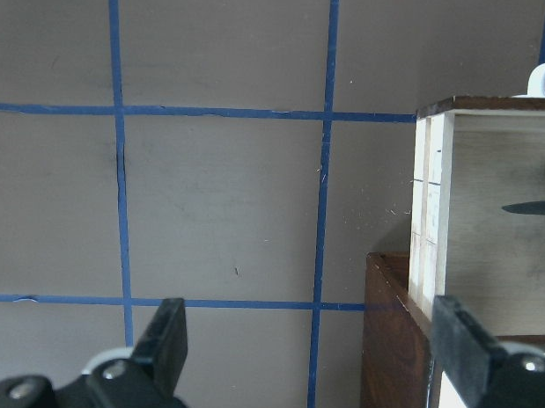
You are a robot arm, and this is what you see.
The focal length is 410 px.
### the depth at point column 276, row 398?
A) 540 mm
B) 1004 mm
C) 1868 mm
A

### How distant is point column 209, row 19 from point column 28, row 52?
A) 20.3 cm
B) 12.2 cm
A

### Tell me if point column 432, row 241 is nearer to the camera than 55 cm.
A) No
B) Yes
B

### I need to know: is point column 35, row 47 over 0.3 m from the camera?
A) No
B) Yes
B

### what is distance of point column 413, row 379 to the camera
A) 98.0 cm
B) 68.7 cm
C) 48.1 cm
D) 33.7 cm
D

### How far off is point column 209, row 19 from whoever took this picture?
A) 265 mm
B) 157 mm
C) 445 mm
C

